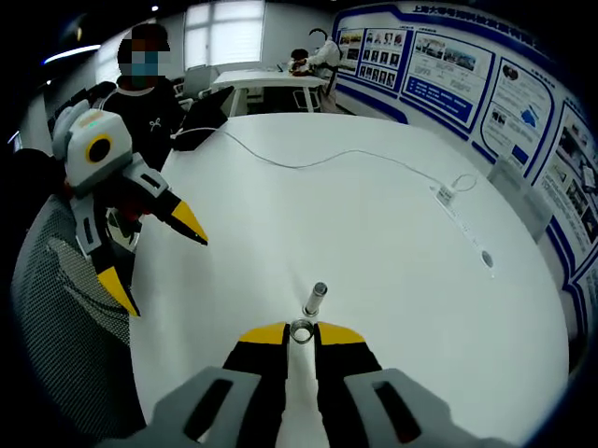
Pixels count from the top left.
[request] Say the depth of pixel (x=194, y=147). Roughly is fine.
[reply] 15 inches.
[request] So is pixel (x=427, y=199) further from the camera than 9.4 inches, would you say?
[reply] Yep.
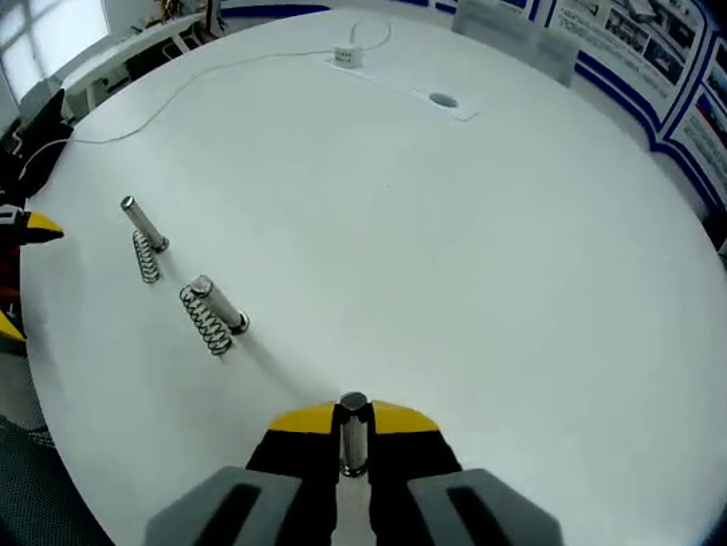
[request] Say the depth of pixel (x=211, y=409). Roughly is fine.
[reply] 6 inches.
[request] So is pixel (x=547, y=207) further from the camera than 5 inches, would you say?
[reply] Yep.
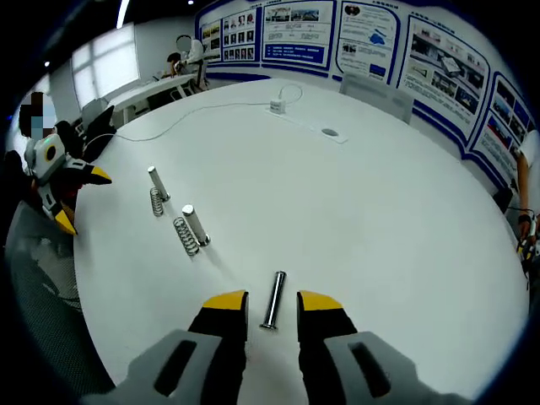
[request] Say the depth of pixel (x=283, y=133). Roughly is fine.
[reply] 15 inches.
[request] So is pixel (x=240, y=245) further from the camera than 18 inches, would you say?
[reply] Nope.
